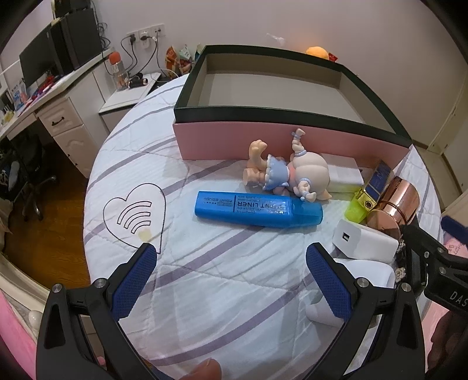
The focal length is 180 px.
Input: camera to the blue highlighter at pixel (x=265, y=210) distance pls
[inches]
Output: That's 5.3 in.
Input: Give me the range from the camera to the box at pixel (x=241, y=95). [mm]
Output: Approximately 238 mm.
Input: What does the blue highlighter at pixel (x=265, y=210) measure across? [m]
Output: Looks like 0.025 m.
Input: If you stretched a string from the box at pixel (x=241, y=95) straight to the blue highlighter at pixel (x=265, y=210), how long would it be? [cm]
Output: ~18.7 cm
